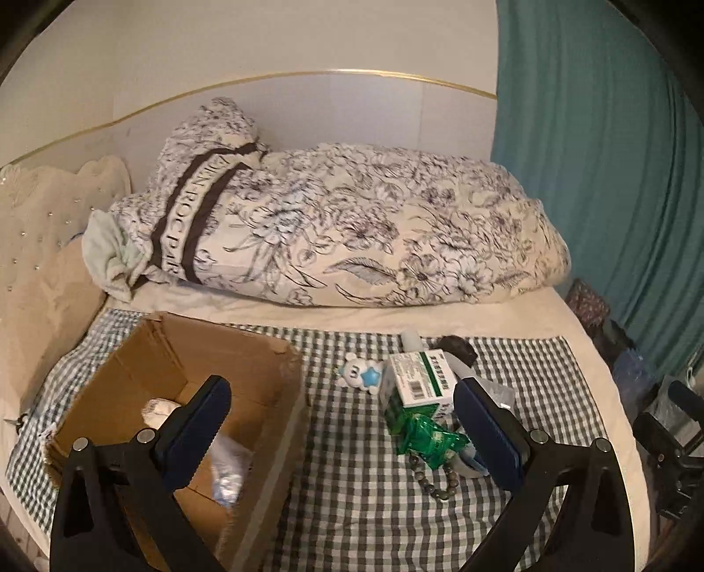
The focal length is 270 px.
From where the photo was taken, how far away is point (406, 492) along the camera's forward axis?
26.7cm

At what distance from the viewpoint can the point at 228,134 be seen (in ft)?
2.121

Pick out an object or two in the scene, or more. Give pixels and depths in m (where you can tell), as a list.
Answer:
- whitish wrapped packet (227, 475)
- little white bear toy (361, 374): 0.381 m
- checked cloth (365, 497): 0.266 m
- tufted headboard (40, 220)
- rolled floral duvet (343, 238): 0.503 m
- pale crumpled wad (156, 407): 0.293 m

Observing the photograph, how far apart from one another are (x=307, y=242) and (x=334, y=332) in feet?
0.574

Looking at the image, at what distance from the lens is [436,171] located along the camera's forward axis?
66.7 cm

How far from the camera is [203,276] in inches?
19.69

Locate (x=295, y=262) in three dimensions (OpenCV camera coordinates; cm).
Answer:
(-8.6, -7.3, 49.6)

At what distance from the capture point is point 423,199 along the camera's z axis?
648mm

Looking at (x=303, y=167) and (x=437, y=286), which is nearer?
(x=437, y=286)

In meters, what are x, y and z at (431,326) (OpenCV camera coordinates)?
(0.177, 0.048, 0.512)

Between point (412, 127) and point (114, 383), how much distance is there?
124.0 cm

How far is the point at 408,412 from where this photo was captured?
29.5cm

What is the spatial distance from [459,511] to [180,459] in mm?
337

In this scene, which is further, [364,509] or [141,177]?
[141,177]

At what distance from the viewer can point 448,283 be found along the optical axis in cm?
51.7

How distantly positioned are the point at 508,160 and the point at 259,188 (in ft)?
3.758

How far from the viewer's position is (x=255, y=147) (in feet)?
2.484

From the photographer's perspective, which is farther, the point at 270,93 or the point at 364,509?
the point at 270,93
